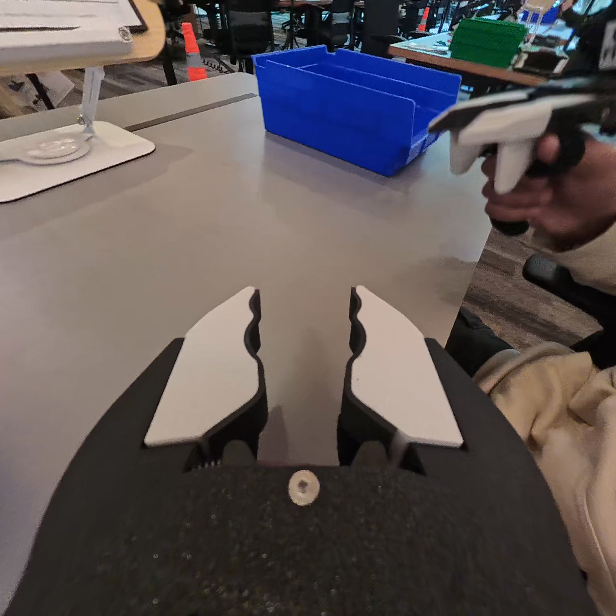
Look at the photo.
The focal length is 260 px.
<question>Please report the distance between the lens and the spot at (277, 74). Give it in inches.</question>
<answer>Around 15.8 in.</answer>
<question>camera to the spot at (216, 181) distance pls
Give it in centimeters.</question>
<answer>Somewhere near 36.6 cm.</answer>
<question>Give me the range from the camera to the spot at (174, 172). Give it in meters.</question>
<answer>Roughly 0.374 m from the viewpoint.</answer>
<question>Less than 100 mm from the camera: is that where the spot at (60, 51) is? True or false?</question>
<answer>false</answer>
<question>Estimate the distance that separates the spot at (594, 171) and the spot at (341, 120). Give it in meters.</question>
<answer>I'd say 0.308 m.</answer>
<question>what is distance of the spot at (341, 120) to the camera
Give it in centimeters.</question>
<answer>Around 39.1 cm.</answer>
